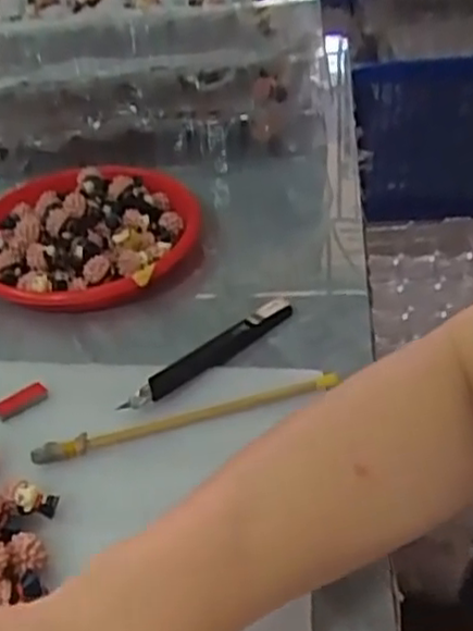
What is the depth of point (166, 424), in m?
0.428
